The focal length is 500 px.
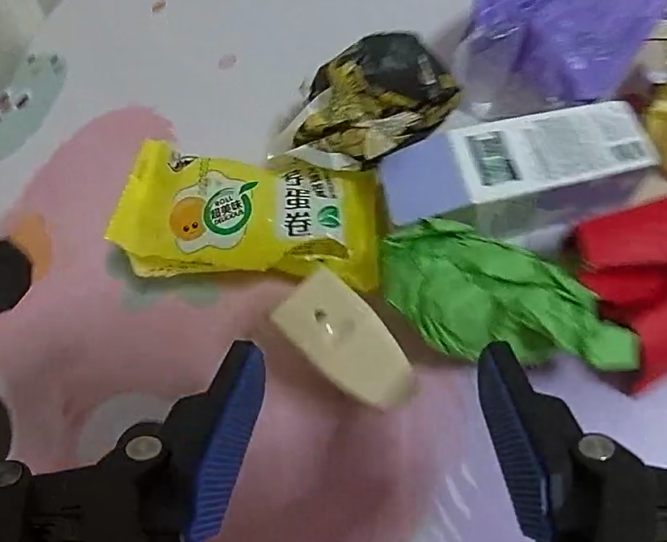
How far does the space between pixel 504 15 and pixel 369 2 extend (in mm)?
116

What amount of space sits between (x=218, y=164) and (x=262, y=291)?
0.198 feet

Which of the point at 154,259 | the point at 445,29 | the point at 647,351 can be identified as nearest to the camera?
the point at 647,351

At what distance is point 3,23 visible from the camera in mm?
360

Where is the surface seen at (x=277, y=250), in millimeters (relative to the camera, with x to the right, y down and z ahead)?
(-21, -8, 185)

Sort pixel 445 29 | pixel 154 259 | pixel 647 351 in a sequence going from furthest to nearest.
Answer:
pixel 445 29, pixel 154 259, pixel 647 351

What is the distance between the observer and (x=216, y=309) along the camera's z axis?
0.22 metres

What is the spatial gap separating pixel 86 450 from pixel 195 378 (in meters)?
0.07

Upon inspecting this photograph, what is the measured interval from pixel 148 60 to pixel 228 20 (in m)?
0.06

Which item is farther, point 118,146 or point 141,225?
point 118,146

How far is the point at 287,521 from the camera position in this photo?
0.591 feet

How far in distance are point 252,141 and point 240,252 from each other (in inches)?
3.79

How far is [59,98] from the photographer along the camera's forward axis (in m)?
0.32

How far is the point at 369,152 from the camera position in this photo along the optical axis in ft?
0.61

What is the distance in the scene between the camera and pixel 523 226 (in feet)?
0.64

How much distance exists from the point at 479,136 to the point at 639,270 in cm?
8.2

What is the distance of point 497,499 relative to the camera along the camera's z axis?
16.7cm

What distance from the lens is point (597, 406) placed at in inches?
6.76

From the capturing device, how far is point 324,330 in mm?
148

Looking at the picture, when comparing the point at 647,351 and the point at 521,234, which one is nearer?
the point at 647,351

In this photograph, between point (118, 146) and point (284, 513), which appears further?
point (118, 146)

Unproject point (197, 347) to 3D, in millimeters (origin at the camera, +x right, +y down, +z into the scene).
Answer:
(-62, 35, 219)

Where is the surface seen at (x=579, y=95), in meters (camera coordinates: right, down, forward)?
(0.112, -0.079, 0.197)
